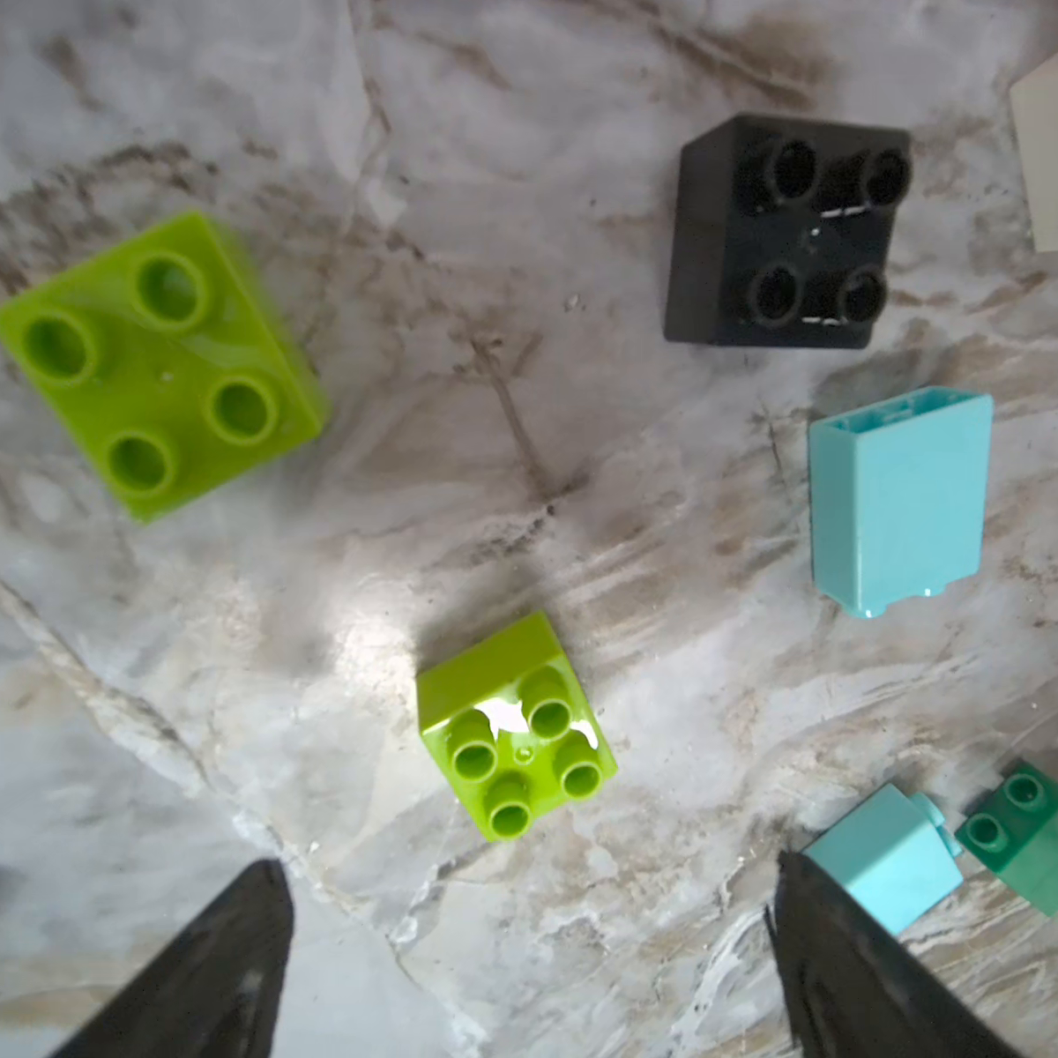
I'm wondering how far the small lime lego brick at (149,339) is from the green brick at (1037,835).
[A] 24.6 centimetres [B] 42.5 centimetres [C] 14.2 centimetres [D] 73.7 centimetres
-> A
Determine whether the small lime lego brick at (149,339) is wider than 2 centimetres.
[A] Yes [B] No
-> A
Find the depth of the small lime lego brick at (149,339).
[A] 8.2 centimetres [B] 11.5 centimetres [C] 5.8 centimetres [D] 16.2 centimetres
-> A
